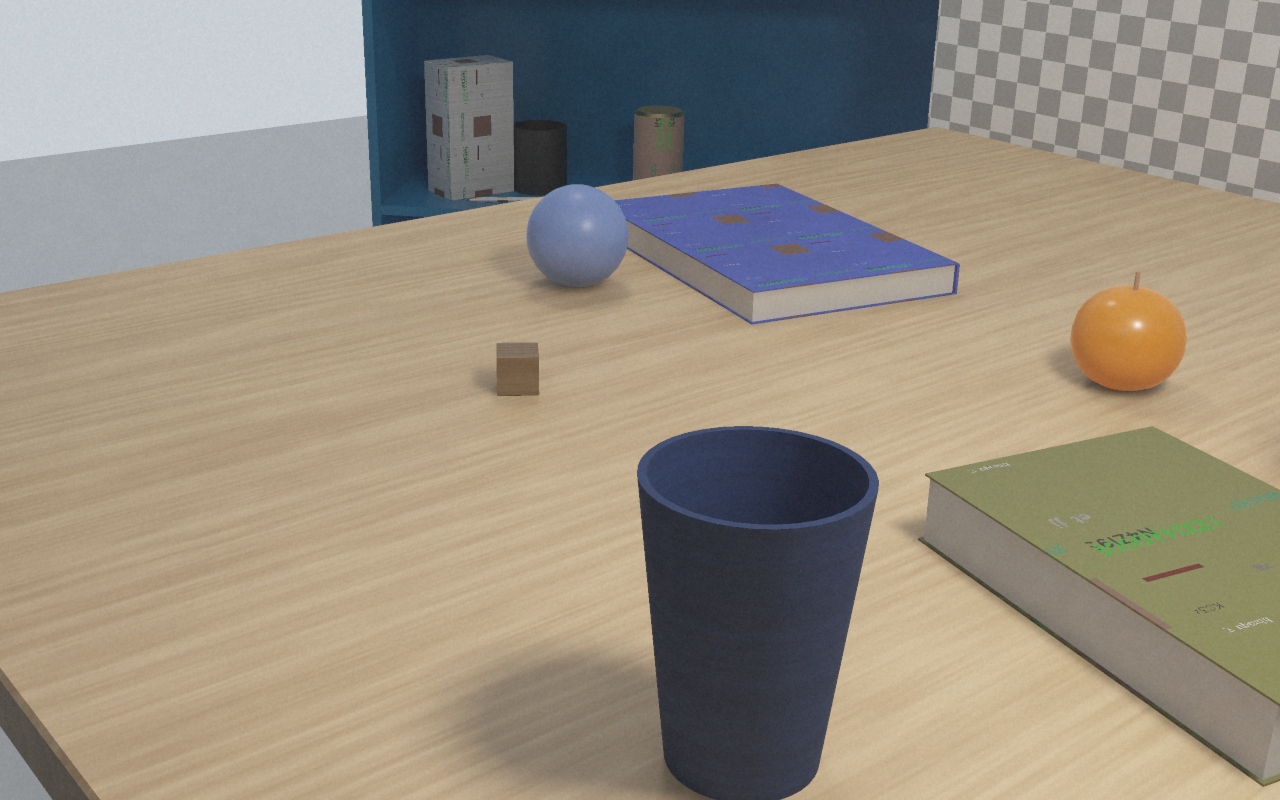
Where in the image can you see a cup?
(750, 599)

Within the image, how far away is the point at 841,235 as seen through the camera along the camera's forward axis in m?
1.020

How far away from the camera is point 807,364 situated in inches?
33.30

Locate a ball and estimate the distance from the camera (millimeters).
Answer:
[577,235], 928 millimeters

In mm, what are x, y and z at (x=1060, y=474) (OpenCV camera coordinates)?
(182, 32, 637)

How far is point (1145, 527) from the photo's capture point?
1.942ft

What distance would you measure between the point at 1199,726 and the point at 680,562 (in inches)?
8.14

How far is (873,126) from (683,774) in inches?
65.96

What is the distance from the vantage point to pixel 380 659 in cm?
54.9

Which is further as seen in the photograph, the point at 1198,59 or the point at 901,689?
the point at 1198,59

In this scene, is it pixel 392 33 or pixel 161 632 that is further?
pixel 392 33

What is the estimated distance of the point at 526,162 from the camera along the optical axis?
198.2cm

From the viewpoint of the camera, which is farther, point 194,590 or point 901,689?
point 194,590

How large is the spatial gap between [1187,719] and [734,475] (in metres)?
0.184

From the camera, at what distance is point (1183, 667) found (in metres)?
0.516

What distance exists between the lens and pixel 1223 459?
735 mm

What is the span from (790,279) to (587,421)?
220 mm

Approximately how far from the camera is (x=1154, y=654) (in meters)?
0.528

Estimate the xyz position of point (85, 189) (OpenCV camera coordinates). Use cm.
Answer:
(-168.8, -64.1, 448.1)
